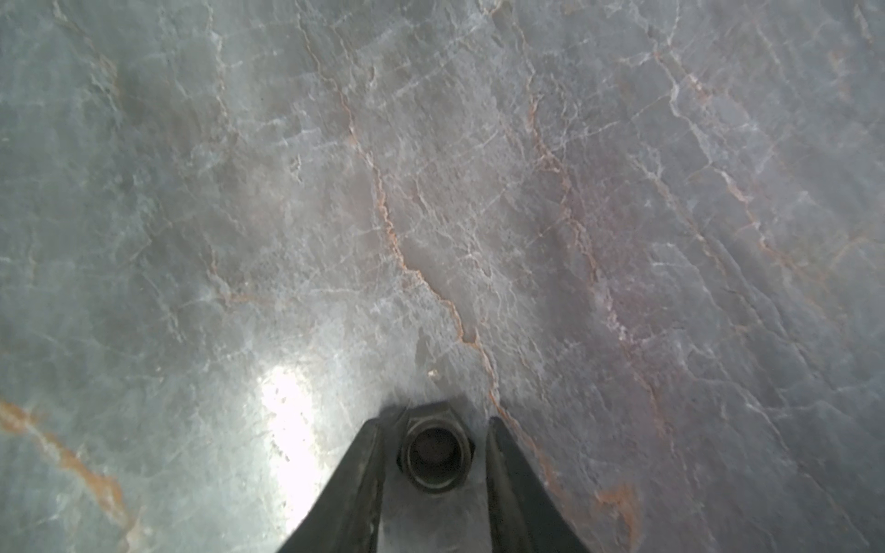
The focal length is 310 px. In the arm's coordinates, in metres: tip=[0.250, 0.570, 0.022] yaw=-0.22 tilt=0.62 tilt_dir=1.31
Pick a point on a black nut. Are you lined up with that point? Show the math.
Black nut: at (434, 457)
Spot straight below the gripper: (431, 439)
Offset right in the image ≈ 0.001 m
Offset up in the image ≈ -0.005 m
Image right, in the arm's axes = (cos(yaw), sin(yaw)) = (cos(-0.22), sin(-0.22)) = (0.976, -0.218)
Image up, in the arm's axes = (-sin(yaw), cos(yaw)) = (0.218, 0.976)
Move = offset right × image right + offset up × image up = 0.001 × (0.976, -0.218) + (-0.005) × (0.218, 0.976) = (0.000, -0.005) m
New position = tip + move = (0.250, 0.570) + (0.000, -0.005) = (0.250, 0.565) m
Distance to move = √(0.000² + (-0.005)²) = 0.005 m
Lined up (within 0.02 m)? 0.005 < 0.02, so yes
